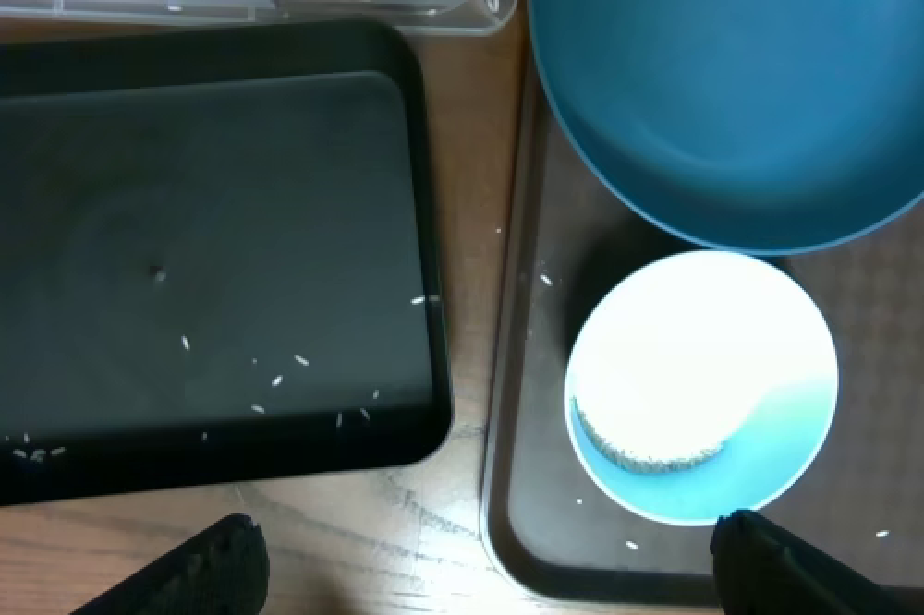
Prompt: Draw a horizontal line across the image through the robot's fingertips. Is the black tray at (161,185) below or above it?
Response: above

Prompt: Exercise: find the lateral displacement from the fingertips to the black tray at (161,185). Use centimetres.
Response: left 15 cm

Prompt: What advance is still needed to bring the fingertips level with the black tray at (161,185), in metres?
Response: about 0.21 m

